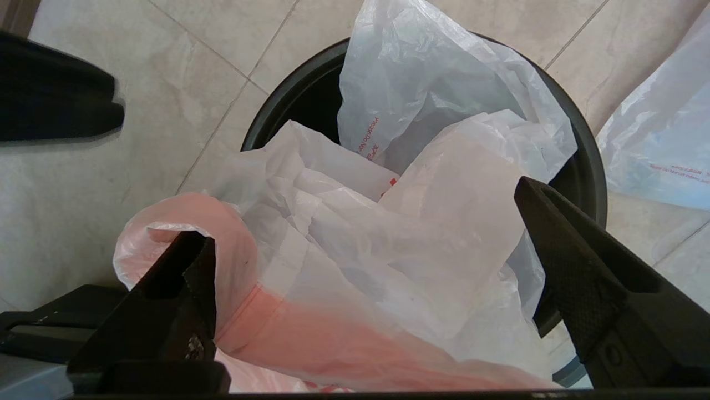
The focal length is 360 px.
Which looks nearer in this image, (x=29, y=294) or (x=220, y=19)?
(x=220, y=19)

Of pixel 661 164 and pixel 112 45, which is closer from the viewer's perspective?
pixel 661 164

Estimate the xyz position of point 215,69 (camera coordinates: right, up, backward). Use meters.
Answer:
(-0.197, 0.185, -0.500)

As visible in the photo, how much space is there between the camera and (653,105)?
373 millimetres

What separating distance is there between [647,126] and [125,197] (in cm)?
71.7

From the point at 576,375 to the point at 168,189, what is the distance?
26.85 inches

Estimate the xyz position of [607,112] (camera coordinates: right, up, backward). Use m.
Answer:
(0.303, 0.107, -0.424)

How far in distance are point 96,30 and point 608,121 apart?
2.279ft

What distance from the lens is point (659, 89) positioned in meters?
0.37

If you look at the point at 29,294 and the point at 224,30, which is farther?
the point at 29,294

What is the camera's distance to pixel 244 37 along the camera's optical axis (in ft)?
1.58

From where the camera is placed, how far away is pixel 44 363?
1.160 ft

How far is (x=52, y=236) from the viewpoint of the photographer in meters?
0.60

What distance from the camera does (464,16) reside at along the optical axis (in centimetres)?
42.8

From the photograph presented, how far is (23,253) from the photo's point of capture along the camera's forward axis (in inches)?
24.39

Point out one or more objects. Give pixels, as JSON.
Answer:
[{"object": "orange hem", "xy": [311, 327]}]

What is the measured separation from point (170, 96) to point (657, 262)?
2.354 ft

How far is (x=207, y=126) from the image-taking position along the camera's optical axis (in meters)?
0.52
